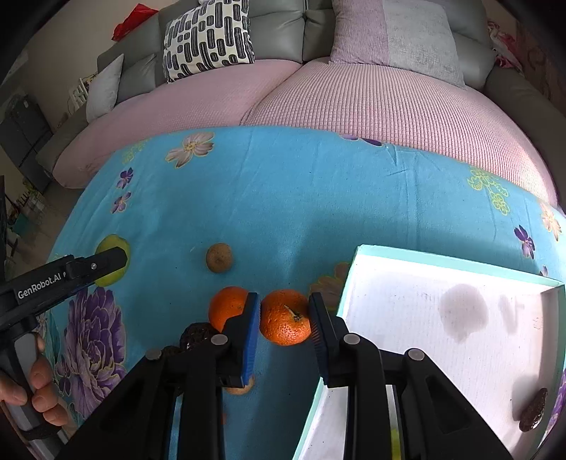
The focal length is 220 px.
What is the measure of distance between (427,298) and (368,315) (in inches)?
2.12

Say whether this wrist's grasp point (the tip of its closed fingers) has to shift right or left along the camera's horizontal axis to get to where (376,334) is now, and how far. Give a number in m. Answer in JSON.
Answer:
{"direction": "right", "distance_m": 0.070}

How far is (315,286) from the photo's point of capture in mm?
173

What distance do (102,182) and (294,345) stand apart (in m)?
0.455

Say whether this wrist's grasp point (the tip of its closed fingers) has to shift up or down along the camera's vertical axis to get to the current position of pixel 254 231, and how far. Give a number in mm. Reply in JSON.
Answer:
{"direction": "up", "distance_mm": 48}

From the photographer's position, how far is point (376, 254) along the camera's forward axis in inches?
5.83

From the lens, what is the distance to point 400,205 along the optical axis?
192 mm

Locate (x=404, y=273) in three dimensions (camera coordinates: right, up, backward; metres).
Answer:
(0.102, -0.025, -0.158)

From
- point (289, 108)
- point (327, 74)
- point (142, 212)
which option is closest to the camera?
point (142, 212)

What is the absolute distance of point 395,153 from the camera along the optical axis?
0.749ft

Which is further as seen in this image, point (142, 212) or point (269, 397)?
point (142, 212)

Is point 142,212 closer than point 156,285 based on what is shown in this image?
No

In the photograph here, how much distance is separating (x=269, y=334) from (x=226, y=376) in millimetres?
54

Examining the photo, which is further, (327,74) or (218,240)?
(327,74)

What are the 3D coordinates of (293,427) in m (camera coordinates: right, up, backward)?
(0.009, -0.136, -0.117)

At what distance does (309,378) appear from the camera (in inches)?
5.38

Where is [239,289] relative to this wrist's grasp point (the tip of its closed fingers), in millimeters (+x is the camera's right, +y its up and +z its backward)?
(-33, 2, -28)

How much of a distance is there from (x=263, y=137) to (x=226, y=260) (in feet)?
0.605

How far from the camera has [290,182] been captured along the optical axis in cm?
22.7

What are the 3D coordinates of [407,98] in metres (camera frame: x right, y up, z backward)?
(0.235, 0.270, -0.287)

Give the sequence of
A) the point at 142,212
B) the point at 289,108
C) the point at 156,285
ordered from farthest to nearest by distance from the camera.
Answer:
the point at 289,108 > the point at 142,212 > the point at 156,285

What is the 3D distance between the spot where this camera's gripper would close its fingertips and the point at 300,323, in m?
0.020

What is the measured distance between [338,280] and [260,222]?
3.61 inches

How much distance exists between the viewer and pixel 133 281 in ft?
0.655

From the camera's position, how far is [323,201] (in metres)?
0.208

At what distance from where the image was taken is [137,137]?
43.1 cm

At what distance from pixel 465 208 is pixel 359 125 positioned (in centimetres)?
19.7
